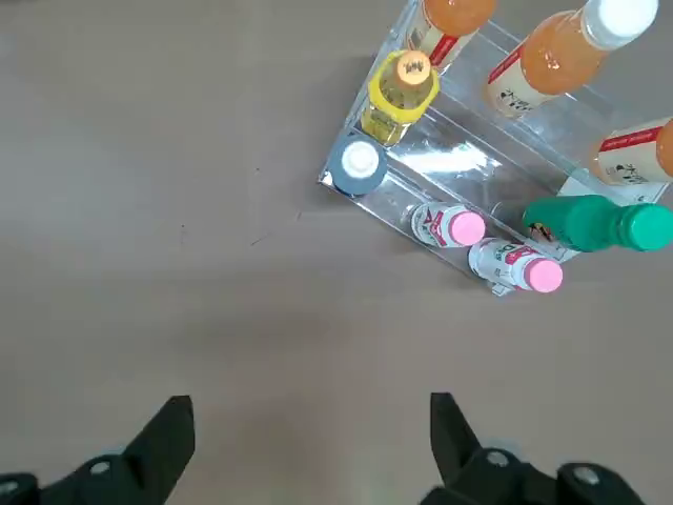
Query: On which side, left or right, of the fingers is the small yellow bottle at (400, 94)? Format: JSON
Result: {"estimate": "right"}
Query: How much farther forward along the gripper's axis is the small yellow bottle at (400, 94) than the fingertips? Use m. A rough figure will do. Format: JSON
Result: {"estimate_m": 0.23}
